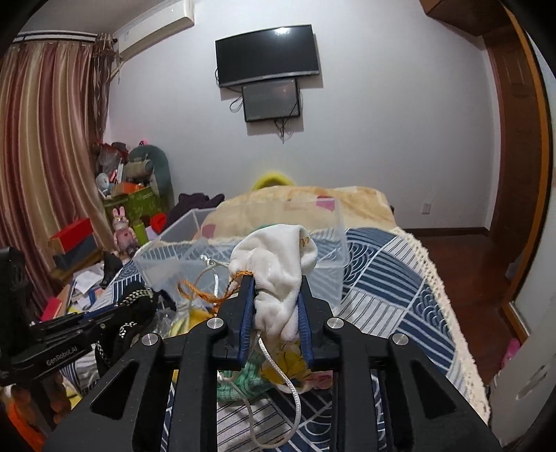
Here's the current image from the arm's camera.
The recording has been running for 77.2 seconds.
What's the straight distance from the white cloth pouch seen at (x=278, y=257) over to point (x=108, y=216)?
Approx. 75.5 inches.
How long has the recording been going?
It has been running for 77.2 seconds.
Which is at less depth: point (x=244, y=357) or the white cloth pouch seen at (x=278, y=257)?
Point (x=244, y=357).
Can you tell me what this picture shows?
It shows a room where a black gripper is close to a crumpled white cloth item, with a pale bin and a striped surface behind it.
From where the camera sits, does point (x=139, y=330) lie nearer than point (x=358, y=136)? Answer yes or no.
Yes.
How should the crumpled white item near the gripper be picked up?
Pinch a fold of the fabric gently and lift slowly so the dangling cord doesn't snag.
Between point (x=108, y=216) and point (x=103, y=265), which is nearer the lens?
Point (x=103, y=265).
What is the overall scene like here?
It is an indoor room with pale walls, brown curtains, a wooden door and a dark screen mounted high on the wall. In front, a large pale bin and a mix of colourful soft items sit on or around a striped surface, and more assorted things are piled up on the left.
